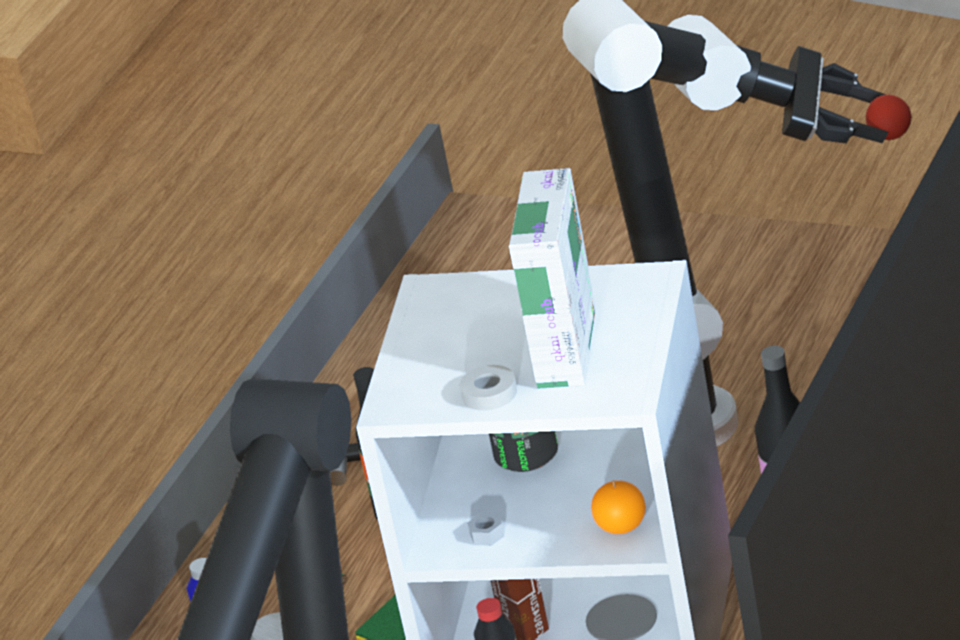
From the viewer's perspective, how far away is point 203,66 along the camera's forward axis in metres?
7.315

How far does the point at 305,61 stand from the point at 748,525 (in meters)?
3.668

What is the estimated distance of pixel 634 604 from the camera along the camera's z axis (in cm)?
456.7

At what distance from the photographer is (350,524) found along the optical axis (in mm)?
4847

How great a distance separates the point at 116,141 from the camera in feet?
23.363

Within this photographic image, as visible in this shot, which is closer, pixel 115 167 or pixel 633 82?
pixel 633 82

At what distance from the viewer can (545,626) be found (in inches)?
179.26

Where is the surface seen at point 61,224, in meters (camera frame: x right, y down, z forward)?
(-0.810, -0.185, 6.892)

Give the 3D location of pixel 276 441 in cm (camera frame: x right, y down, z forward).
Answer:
(-23.4, 14.0, 409.7)

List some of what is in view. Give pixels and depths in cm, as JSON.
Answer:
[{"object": "box", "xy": [553, 278], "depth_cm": 413.4}]

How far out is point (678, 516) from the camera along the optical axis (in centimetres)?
426.6

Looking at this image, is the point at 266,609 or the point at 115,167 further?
the point at 115,167

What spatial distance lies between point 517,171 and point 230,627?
9.376ft

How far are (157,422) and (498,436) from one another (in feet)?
6.315

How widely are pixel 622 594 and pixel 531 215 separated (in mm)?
651

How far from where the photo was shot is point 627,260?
5.268 metres

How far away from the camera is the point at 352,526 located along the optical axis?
484.2 cm

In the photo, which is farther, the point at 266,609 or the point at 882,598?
the point at 266,609
